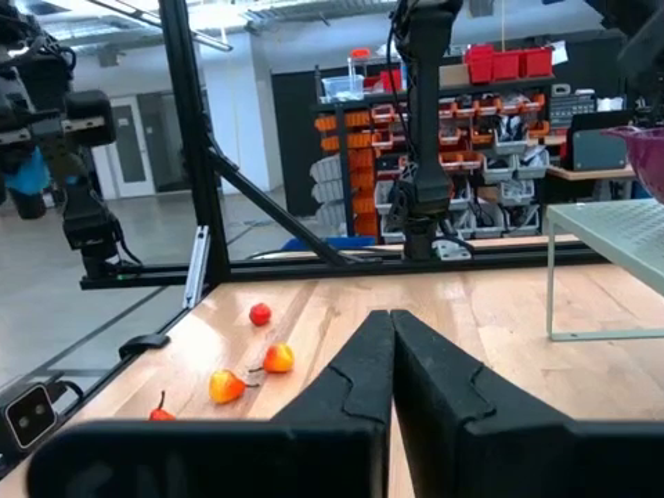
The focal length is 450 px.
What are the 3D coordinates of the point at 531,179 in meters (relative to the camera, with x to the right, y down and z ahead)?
(1.101, -0.384, 2.448)

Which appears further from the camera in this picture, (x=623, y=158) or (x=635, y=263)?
(x=623, y=158)

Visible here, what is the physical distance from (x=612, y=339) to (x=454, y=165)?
215.7cm

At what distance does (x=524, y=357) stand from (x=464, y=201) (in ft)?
7.166

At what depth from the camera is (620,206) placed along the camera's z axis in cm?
43.5

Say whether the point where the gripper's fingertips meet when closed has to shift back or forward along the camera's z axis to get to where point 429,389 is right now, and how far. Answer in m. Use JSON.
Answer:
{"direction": "back", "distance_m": 0.038}

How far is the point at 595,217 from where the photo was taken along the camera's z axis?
40.7cm

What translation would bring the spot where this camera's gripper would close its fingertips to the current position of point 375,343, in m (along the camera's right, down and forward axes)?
(-0.005, -0.002, -0.024)

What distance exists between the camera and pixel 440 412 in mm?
66

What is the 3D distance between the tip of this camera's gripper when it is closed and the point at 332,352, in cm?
43.1

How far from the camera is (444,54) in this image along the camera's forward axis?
0.643 meters

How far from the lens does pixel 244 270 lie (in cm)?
85.2

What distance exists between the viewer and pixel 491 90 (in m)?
2.435

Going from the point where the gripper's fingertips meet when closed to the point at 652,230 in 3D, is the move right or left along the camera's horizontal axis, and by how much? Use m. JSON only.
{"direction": "right", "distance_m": 0.246}

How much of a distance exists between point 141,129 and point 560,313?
5276 millimetres

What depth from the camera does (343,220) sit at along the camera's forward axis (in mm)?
3285

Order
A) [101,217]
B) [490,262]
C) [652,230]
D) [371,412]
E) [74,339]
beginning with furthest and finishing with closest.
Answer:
[74,339] > [101,217] > [490,262] > [652,230] > [371,412]

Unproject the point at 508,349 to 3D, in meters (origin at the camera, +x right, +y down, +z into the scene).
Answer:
(0.195, 0.111, 0.489)

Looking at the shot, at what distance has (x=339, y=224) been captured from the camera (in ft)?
10.976

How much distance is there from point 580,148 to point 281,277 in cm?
219.0

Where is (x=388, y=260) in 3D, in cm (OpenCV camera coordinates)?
(10.1, 2.1, 81.1)

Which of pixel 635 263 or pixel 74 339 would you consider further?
pixel 74 339

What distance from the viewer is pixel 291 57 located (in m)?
5.030

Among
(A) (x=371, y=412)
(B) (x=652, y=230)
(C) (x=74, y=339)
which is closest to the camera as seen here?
(A) (x=371, y=412)

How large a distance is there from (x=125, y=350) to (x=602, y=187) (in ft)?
8.321

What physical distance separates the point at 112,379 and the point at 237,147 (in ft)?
16.115

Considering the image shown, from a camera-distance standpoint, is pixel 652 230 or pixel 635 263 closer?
pixel 635 263
